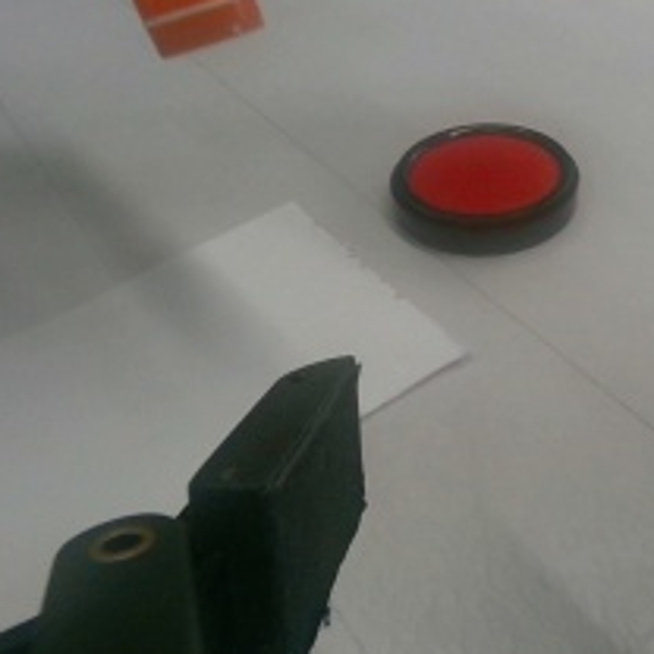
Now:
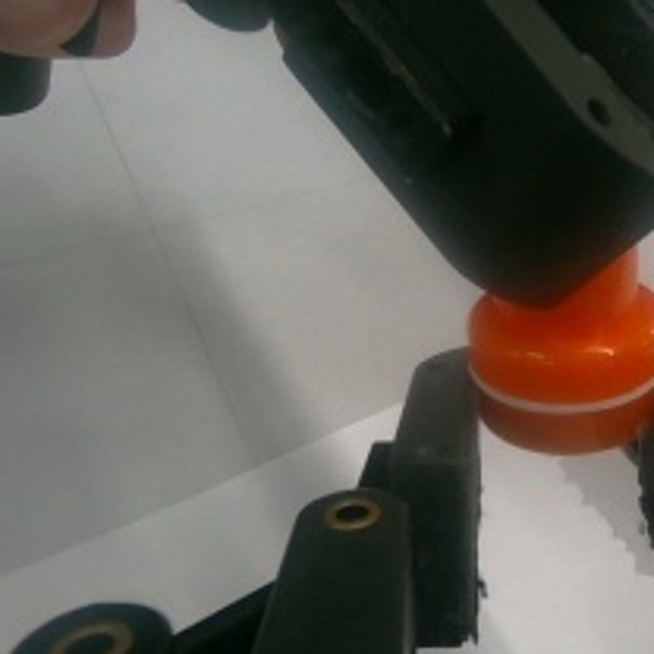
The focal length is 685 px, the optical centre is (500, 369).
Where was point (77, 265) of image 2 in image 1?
out of view
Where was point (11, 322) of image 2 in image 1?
out of view
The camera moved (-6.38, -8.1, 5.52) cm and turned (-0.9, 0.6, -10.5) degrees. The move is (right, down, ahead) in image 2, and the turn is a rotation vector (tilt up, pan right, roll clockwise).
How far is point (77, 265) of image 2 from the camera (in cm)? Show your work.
Match in image 1: out of view, so can't triangulate
Depth by eye ≈ 21.7 cm
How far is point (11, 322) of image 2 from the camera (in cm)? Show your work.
Match in image 1: out of view, so can't triangulate
Depth by eye ≈ 19.9 cm
